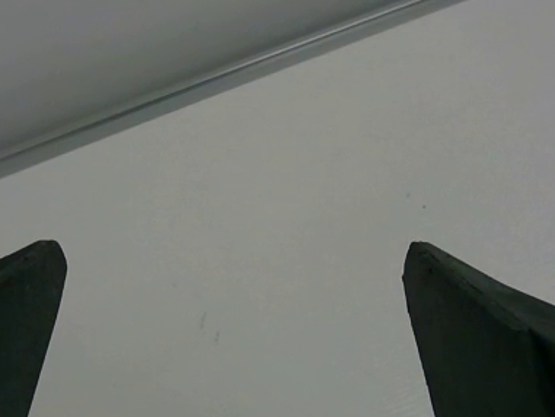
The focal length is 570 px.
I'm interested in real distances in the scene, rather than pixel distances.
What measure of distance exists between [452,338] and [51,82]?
51.8cm

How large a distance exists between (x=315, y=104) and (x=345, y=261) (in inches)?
6.51

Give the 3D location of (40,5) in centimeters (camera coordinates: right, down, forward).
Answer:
(-20.9, -17.9, 48.5)

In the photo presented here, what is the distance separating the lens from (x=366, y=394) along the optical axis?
358 mm

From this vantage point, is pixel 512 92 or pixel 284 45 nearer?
pixel 512 92

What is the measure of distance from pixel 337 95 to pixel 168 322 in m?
0.251

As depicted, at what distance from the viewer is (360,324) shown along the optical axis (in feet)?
1.262

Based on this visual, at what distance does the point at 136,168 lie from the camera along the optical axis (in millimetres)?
499

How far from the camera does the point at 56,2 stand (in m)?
0.489

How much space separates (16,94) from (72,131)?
2.46 inches

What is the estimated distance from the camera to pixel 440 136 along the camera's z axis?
469mm

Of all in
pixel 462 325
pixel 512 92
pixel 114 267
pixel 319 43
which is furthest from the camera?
pixel 319 43

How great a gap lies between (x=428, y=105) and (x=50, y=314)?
41.3 cm

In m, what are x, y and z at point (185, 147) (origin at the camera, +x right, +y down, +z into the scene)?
(-0.082, -0.054, 0.504)

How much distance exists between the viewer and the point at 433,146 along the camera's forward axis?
0.464 meters

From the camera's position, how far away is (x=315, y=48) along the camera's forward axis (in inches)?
22.57

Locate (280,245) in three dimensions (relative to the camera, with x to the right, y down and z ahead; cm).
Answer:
(0.2, 2.8, 43.0)

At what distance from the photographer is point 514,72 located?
498mm

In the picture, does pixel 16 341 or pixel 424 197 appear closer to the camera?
pixel 16 341

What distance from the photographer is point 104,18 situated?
515 millimetres

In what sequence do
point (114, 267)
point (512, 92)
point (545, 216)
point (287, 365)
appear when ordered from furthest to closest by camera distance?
point (512, 92)
point (114, 267)
point (545, 216)
point (287, 365)

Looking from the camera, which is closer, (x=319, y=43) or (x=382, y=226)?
(x=382, y=226)

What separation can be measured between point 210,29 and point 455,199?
295mm
